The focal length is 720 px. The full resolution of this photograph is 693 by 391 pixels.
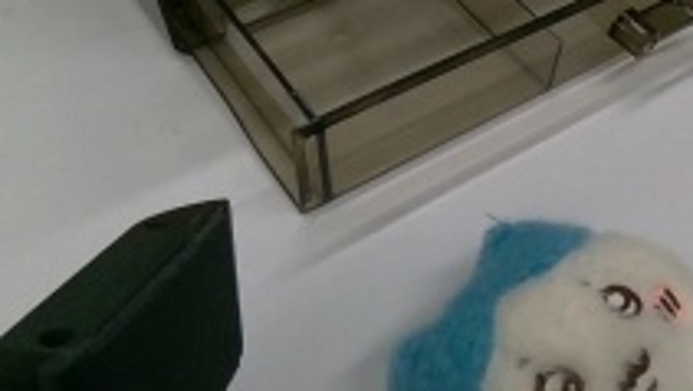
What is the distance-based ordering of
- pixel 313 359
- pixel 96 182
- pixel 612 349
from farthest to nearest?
pixel 96 182, pixel 313 359, pixel 612 349

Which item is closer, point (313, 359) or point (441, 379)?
point (441, 379)

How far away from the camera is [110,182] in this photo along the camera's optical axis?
0.189 metres

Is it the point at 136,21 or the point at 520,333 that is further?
the point at 136,21

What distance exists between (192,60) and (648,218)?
0.134 m

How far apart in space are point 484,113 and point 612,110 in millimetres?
39

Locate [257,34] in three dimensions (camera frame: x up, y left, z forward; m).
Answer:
(0.046, 0.024, 0.217)

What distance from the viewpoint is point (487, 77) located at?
17.9 centimetres

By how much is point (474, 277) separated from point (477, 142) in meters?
0.066

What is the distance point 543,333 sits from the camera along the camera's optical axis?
11.7 centimetres

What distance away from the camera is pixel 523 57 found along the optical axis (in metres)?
0.180

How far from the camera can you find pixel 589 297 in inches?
4.74

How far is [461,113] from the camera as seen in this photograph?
0.184m

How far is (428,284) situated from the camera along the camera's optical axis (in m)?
0.165

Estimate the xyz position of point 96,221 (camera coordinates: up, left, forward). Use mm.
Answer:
(-7, 58, 182)

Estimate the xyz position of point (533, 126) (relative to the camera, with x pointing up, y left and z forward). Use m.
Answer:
(0.019, -0.052, 0.194)

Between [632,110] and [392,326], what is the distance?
0.097m

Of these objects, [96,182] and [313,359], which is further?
[96,182]

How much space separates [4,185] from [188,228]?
11.9cm

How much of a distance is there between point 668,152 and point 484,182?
2.09 inches

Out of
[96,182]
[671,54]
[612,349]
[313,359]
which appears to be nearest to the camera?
[612,349]

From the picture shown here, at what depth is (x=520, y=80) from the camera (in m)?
0.188

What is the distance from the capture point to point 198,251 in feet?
0.284
